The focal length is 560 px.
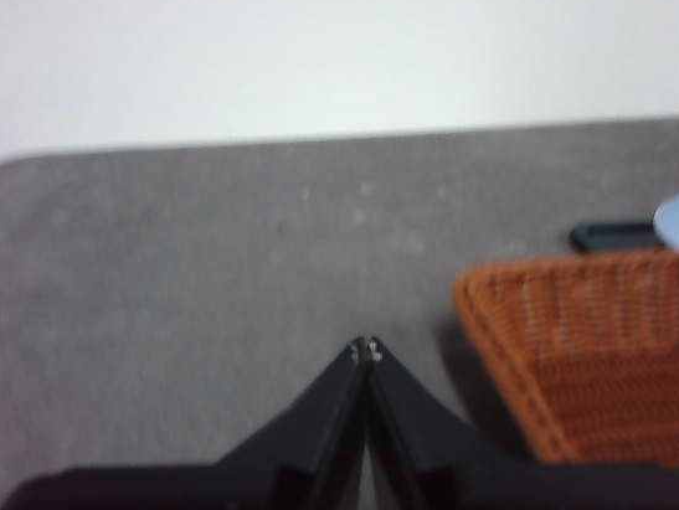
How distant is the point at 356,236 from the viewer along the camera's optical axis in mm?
509

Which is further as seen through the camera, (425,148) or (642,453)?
(425,148)

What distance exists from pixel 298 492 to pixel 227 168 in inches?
24.83

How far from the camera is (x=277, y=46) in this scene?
711mm

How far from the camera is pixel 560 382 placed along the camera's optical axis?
318 millimetres

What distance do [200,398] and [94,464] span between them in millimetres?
62

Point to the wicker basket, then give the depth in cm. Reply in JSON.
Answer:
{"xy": [605, 354], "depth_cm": 33.8}

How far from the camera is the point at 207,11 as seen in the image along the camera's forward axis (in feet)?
2.233

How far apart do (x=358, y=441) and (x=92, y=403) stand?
0.871 feet

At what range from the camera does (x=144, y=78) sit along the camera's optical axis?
2.319ft

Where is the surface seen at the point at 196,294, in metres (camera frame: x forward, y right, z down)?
(0.431, -0.107, 0.030)

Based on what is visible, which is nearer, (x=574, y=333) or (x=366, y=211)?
(x=574, y=333)

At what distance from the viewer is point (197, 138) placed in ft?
2.468

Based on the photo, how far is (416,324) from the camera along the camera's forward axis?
389 millimetres

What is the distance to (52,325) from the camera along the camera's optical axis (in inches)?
15.75

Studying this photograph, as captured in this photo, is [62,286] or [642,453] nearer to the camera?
[642,453]

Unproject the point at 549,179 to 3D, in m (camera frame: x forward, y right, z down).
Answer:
(0.617, 0.233, -0.084)

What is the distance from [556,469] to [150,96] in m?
0.743
